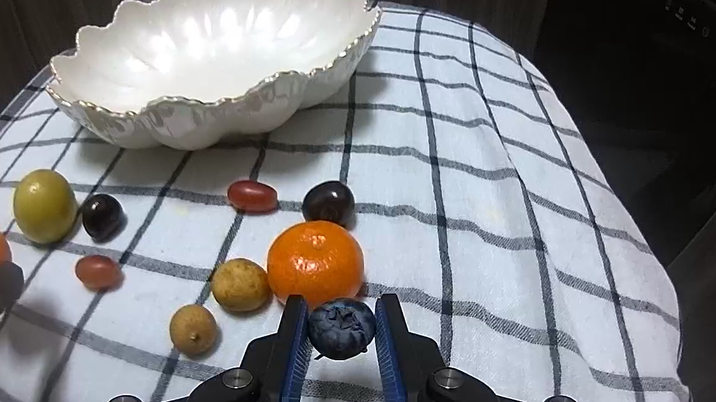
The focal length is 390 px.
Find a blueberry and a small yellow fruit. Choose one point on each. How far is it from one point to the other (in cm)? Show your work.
Blueberry: at (341, 328), depth ~ 10.9 cm
Small yellow fruit: at (192, 325), depth ~ 15.3 cm
Gap in the image plane ~ 6.7 cm
Depth gap = 15.3 - 10.9 = 4.4 cm
Distance = sqrt(gap in the image plane**2 + depth gap**2) = sqrt(6.7**2 + 4.4**2) = 8.0 cm
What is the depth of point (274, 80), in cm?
19.5
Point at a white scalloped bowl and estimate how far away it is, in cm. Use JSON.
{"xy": [196, 66], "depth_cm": 34.1}
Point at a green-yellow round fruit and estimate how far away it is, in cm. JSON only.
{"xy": [43, 196], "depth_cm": 18.4}
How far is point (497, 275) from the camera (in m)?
0.185
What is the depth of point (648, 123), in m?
0.418
